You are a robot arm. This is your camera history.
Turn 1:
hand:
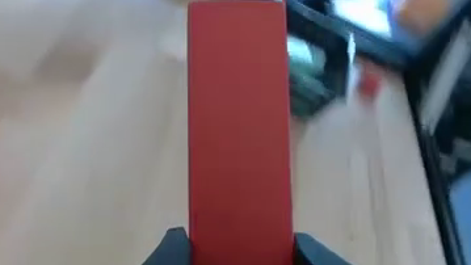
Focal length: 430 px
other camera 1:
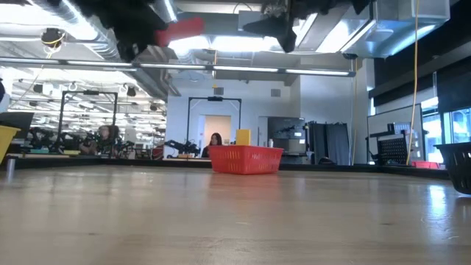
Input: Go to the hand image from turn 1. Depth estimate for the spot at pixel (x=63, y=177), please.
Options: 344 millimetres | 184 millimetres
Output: 344 millimetres
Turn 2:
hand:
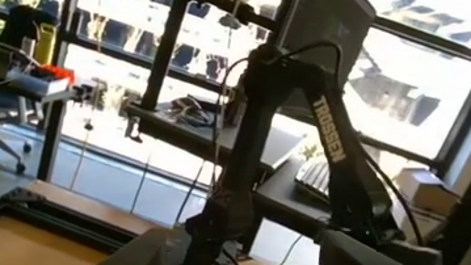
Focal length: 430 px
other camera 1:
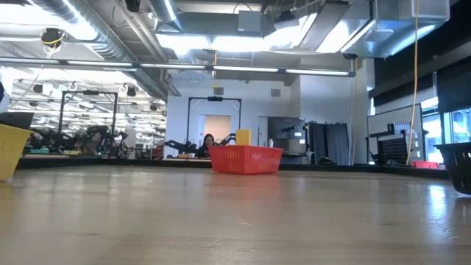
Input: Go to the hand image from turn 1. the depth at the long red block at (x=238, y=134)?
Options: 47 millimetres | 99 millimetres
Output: 99 millimetres
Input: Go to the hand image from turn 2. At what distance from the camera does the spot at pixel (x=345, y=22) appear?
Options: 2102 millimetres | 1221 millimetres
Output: 1221 millimetres
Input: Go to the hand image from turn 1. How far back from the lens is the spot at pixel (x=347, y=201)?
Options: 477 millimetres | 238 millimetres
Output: 477 millimetres
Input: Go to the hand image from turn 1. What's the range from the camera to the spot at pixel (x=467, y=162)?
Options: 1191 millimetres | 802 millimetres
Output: 802 millimetres
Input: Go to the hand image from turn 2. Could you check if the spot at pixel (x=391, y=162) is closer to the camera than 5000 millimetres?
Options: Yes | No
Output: Yes
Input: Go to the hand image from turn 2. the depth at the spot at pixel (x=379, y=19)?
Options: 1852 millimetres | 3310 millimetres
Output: 3310 millimetres
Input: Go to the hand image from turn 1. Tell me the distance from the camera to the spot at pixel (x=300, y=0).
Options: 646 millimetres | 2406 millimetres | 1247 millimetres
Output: 646 millimetres
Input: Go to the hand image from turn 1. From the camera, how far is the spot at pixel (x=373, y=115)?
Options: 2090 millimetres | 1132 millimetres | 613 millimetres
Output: 613 millimetres
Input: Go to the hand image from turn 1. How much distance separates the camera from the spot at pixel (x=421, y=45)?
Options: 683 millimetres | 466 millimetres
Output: 683 millimetres
